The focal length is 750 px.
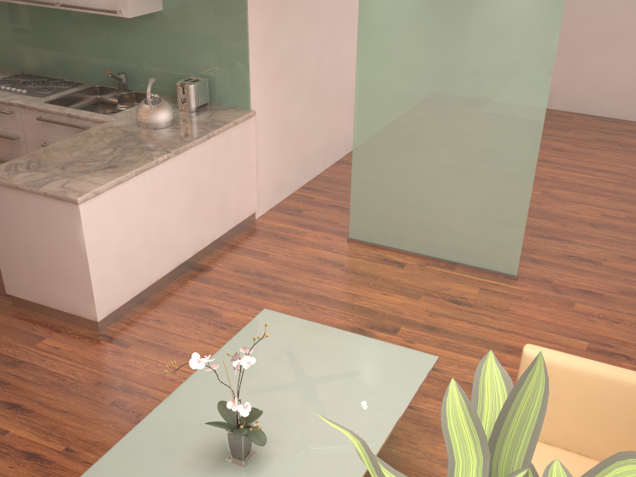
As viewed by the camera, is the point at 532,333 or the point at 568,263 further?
the point at 568,263

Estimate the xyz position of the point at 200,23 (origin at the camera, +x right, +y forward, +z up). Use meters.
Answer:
(-0.85, 5.68, 1.54)

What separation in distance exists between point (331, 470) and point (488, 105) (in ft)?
9.83

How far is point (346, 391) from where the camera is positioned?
322cm

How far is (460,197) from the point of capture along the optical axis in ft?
17.4

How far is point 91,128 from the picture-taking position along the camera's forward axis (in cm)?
530

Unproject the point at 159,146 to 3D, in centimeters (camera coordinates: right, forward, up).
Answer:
(-103, 501, 59)

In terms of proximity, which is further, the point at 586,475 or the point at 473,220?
the point at 473,220

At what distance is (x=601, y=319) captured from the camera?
16.0ft

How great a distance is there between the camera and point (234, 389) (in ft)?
10.6

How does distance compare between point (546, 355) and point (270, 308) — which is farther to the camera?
point (270, 308)

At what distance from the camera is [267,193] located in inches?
247

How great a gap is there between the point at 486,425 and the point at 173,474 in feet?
6.57

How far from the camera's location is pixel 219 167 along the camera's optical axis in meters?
5.48

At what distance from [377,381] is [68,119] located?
3.49 meters

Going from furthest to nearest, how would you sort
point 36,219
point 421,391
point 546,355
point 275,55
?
point 275,55, point 36,219, point 421,391, point 546,355

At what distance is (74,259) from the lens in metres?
4.44

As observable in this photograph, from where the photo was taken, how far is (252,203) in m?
6.03

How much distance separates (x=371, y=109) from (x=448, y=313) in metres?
1.53

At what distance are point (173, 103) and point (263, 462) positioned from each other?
3.70 metres

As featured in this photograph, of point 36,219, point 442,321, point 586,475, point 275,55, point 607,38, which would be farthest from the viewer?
point 607,38

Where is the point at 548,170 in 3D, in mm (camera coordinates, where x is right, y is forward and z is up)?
(2221, 7347, 647)

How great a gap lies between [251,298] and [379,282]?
0.91m
